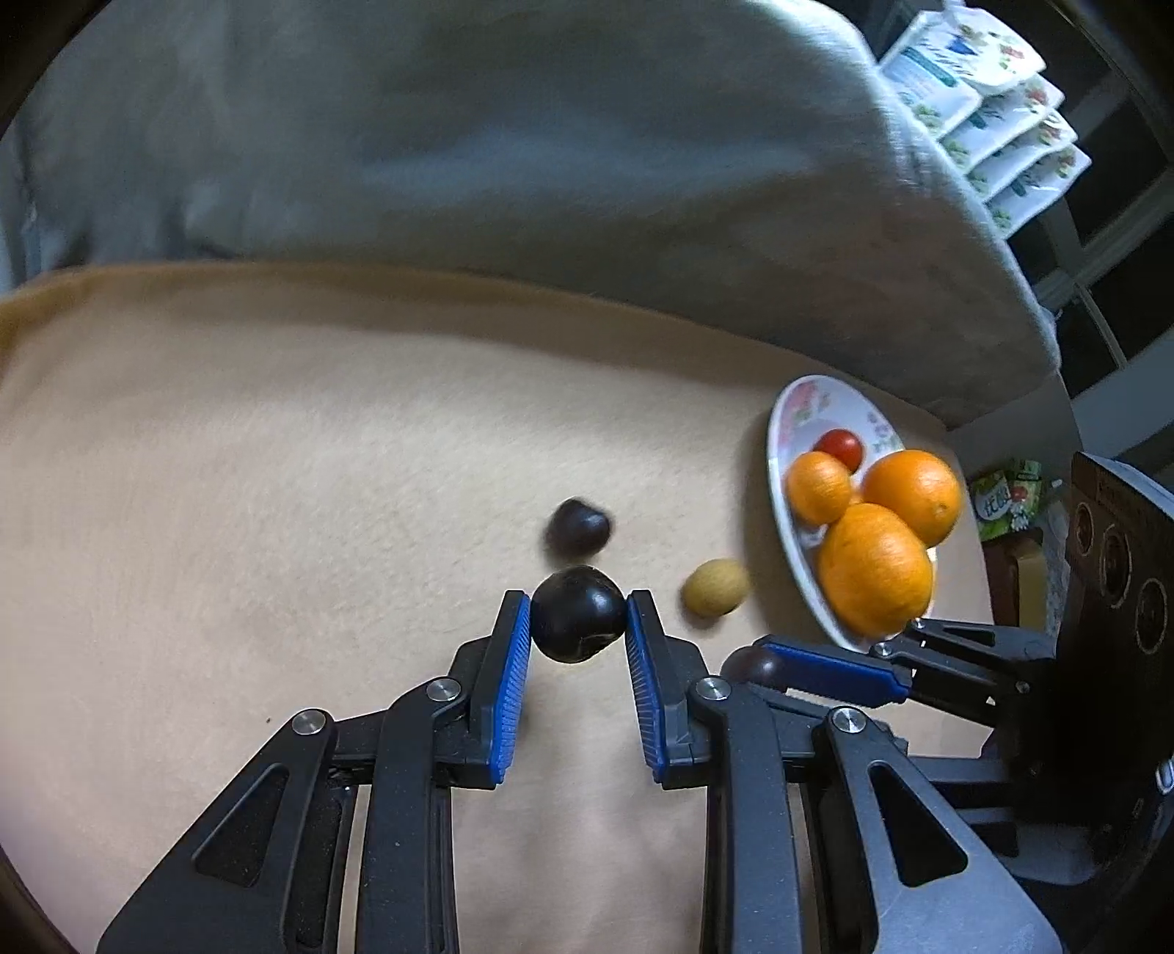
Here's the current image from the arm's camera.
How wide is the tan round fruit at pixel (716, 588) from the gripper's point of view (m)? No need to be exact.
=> Probably around 0.03 m.
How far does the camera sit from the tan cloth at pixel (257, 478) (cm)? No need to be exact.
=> It's about 14 cm away.
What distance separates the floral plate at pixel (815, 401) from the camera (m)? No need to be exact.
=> 0.25 m.
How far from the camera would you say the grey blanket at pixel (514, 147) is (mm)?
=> The depth is 125 mm.
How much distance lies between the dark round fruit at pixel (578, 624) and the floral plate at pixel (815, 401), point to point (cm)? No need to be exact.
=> About 22 cm apart.
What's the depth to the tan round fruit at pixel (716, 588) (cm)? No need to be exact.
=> The depth is 18 cm.
